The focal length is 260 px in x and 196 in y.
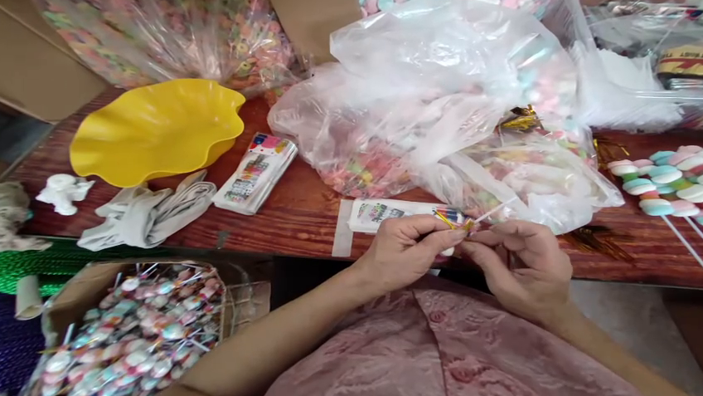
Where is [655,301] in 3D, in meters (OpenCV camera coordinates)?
(0.960, 0.428, 0.826)

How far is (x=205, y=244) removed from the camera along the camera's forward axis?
1.329 ft

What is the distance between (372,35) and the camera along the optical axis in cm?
28.3

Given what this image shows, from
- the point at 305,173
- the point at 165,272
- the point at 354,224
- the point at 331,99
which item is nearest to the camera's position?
the point at 331,99

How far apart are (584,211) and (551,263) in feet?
0.420

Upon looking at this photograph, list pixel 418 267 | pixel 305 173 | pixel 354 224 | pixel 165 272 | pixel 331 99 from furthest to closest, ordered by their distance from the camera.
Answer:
1. pixel 165 272
2. pixel 305 173
3. pixel 354 224
4. pixel 331 99
5. pixel 418 267

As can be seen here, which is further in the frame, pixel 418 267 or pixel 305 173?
pixel 305 173

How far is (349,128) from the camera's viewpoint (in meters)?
0.325

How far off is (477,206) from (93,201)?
60.8 cm

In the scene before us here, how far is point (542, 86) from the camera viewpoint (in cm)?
33.6

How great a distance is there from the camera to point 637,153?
0.357m

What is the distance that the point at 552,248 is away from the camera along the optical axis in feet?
0.707

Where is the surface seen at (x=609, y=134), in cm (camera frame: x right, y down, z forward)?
(41.0, -13.2, 37.0)

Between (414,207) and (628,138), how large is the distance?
1.227 feet

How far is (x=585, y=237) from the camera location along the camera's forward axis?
1.055ft

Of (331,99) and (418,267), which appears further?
(331,99)

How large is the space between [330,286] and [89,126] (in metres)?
0.516

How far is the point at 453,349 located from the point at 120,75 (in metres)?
0.729

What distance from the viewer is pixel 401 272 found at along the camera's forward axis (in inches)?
9.59

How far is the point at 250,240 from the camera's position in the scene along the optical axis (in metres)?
0.396

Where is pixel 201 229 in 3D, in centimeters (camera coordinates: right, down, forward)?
(-21.9, 5.7, 41.5)

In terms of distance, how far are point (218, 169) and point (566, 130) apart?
0.554 metres

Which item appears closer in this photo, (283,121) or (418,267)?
(418,267)
